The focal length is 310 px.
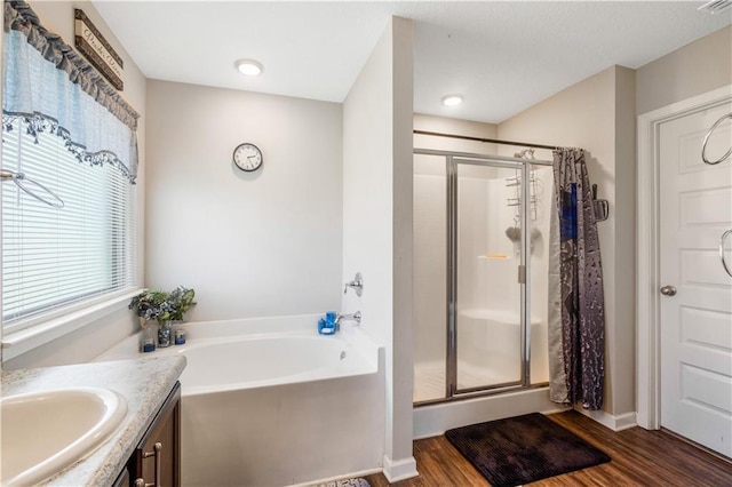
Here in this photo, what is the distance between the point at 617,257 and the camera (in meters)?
2.19

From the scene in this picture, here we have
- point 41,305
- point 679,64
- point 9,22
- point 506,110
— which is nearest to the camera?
point 9,22

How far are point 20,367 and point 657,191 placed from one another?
138 inches

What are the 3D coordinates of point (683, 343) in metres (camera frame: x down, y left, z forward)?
(0.65, -2.06, 2.04)

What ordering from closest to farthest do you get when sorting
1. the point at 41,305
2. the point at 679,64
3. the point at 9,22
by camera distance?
the point at 9,22, the point at 41,305, the point at 679,64

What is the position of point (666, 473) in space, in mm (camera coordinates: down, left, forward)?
(1271, -1656, 1732)

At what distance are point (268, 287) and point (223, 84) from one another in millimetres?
1650

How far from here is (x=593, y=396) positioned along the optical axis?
2.18 m

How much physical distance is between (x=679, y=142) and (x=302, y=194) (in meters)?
2.69

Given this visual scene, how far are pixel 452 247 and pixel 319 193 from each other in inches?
48.0

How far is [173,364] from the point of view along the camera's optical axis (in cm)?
106

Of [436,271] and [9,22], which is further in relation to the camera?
[436,271]

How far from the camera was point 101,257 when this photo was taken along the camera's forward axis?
73.3 inches

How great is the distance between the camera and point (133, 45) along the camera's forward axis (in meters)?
1.98

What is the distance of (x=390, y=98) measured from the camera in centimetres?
174

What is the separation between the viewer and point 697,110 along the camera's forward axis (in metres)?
1.95

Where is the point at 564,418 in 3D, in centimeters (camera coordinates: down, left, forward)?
(128, -145, 229)

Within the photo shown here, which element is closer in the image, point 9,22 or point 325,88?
point 9,22

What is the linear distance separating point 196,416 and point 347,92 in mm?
2440

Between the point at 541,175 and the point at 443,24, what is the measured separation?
137cm

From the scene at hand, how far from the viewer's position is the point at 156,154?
2389 mm

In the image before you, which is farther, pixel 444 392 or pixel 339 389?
pixel 444 392

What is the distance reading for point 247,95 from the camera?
2.57 metres
